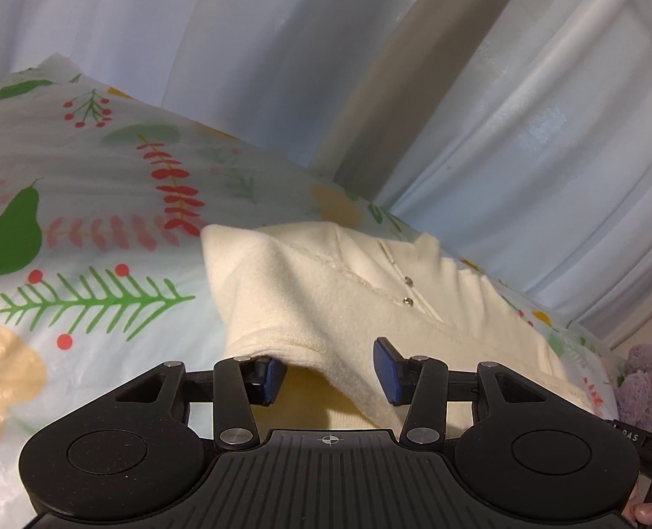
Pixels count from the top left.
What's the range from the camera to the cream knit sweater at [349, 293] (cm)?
Roughly 20.8 cm from the viewpoint.
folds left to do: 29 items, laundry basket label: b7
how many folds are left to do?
29 items
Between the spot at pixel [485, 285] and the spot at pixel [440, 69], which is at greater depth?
It's the spot at pixel [485, 285].
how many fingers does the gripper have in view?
two fingers
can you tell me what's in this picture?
a black gripper with two fingers is up against a folded cream piece of clothing on a white sheet printed with leaves, berries and a pear, with pale curtains behind.
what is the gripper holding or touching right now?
its fingers are at the edge of a soft cream garment and seem to be touching it.
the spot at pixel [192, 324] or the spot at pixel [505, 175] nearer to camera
The spot at pixel [192, 324], by the look of it.
